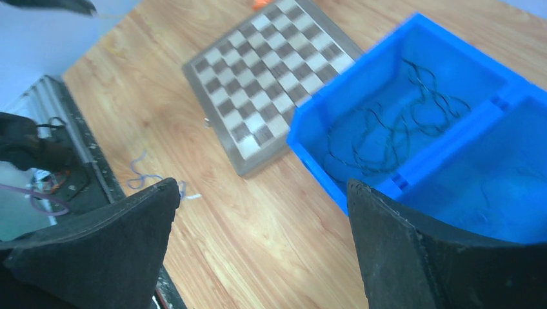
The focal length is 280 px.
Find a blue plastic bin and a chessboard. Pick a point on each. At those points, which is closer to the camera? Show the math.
Blue plastic bin: pixel (481, 192), depth ≈ 36.4 cm
Chessboard: pixel (255, 75), depth ≈ 51.0 cm
Comparison: 36.4 < 51.0
Closer: blue plastic bin
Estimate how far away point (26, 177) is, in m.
0.64
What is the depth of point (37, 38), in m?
0.69
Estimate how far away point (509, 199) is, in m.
0.35
